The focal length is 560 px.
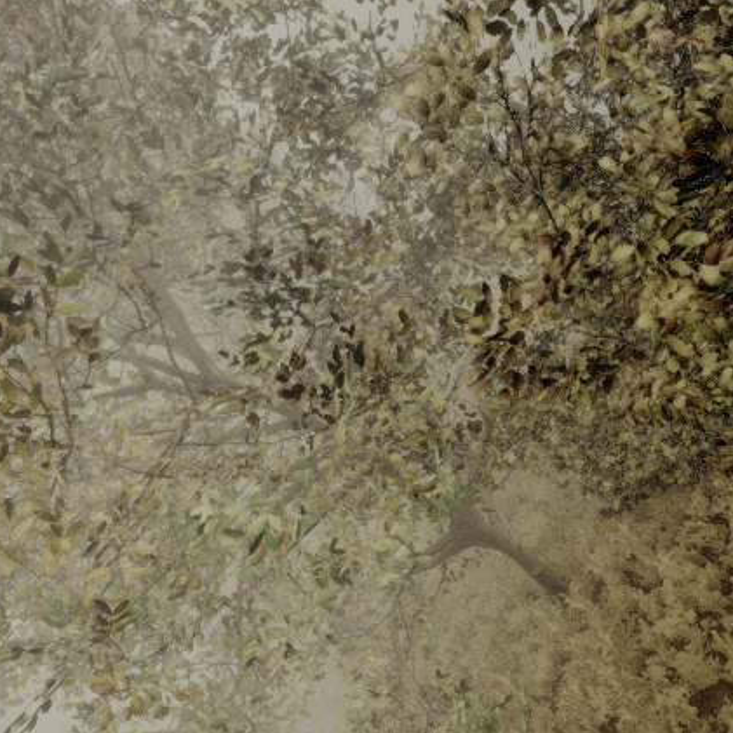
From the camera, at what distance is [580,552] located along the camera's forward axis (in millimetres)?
8779

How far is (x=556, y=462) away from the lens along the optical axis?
6945mm

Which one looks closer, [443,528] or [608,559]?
[608,559]

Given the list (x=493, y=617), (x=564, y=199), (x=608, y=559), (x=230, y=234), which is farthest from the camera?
(x=493, y=617)

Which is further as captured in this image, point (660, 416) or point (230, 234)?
point (230, 234)

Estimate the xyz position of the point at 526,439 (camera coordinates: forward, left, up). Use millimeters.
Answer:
(5396, -1629, -743)

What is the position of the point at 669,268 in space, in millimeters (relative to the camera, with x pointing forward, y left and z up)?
(2561, -1465, 464)

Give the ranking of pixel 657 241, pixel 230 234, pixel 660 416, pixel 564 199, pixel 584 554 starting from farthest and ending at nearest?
pixel 584 554 > pixel 230 234 > pixel 564 199 > pixel 660 416 > pixel 657 241

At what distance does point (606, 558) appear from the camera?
787 cm

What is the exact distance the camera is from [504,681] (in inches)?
314

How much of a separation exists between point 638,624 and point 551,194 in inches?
243

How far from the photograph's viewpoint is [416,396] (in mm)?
3630

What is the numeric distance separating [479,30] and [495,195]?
13.6ft

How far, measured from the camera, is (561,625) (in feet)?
25.5

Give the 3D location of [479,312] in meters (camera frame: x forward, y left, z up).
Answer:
(2.74, -0.58, 0.26)

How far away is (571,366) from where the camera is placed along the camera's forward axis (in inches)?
126

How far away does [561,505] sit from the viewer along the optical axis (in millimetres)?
10092

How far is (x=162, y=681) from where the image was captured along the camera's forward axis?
5.13m

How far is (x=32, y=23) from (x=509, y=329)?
4.49 metres

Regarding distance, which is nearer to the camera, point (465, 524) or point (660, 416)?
point (660, 416)

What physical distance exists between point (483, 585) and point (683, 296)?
32.3 feet

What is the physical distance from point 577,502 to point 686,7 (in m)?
8.10

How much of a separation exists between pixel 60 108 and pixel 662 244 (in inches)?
164
